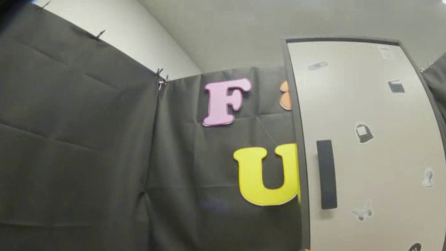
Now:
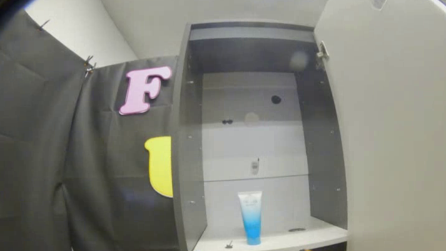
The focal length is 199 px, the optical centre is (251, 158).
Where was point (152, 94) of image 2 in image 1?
[236, 106]
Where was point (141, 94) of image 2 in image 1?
[224, 105]
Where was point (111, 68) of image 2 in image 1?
[185, 80]
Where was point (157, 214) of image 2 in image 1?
[248, 223]
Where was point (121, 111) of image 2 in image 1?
[205, 122]
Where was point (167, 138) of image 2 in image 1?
[258, 149]
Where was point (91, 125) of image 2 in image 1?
[173, 136]
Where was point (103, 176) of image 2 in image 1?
[190, 186]
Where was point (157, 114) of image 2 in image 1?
[243, 125]
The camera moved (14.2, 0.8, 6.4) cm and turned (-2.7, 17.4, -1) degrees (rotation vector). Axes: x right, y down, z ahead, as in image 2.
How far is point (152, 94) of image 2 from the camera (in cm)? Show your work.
In image 1: (236, 106)
Lens distortion: too large to triangulate
Depth by eye ≈ 98.5 cm
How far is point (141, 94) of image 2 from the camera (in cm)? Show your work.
In image 1: (224, 105)
Lens distortion: too large to triangulate
Depth by eye ≈ 97.3 cm
